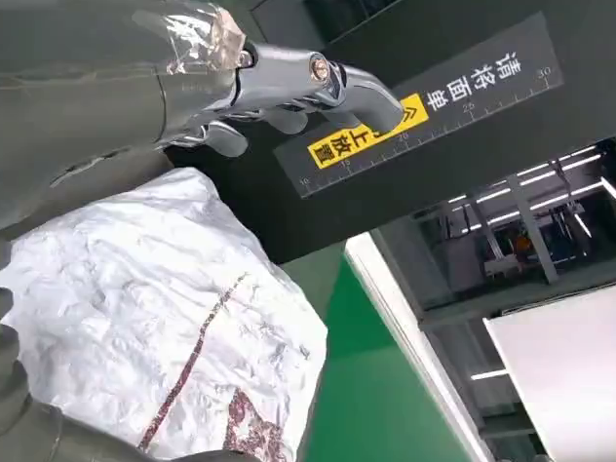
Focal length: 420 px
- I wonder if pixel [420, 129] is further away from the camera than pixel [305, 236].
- No
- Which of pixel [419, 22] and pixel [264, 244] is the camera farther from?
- Pixel [264, 244]
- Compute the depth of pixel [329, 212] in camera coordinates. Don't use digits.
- Thirty-three centimetres
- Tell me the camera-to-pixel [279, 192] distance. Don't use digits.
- Thirty-three centimetres
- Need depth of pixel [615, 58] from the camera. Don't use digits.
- Twenty-four centimetres
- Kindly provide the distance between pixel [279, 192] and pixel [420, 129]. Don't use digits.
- Twelve centimetres
